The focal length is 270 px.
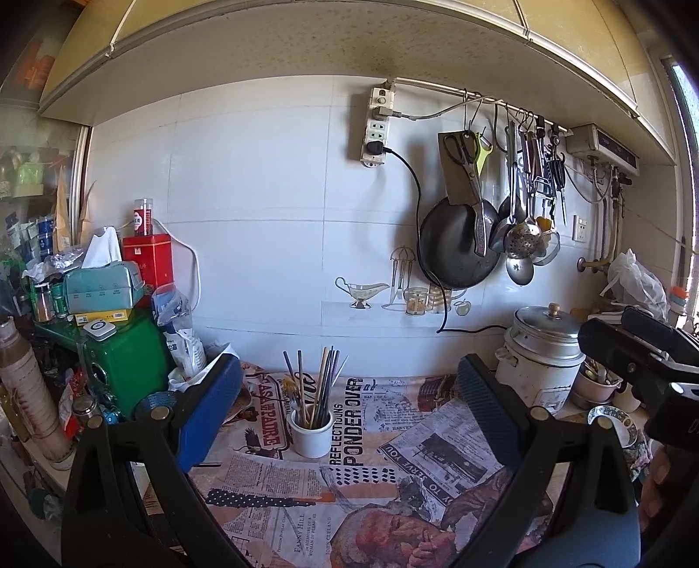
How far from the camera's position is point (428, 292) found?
68.2cm

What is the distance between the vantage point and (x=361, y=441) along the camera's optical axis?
535 millimetres

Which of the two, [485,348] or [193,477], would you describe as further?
[485,348]

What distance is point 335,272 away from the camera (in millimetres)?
661

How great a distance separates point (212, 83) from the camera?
50.6cm

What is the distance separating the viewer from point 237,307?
672 mm

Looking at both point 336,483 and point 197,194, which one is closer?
point 336,483

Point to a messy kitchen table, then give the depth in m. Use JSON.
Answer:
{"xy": [393, 490], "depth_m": 0.399}

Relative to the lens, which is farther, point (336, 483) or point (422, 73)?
point (422, 73)

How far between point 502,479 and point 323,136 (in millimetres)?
882

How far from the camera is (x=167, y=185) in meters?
0.582

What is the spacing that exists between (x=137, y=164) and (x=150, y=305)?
16.79 inches

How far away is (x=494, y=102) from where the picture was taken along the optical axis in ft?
1.590

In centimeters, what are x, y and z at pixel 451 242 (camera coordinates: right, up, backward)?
(22.9, 8.9, -57.2)

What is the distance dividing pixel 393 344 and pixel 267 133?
25.37 inches

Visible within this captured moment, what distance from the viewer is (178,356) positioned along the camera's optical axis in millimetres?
506

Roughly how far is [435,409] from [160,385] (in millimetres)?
726

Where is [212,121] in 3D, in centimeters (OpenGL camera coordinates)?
(-36.3, 42.4, -55.1)
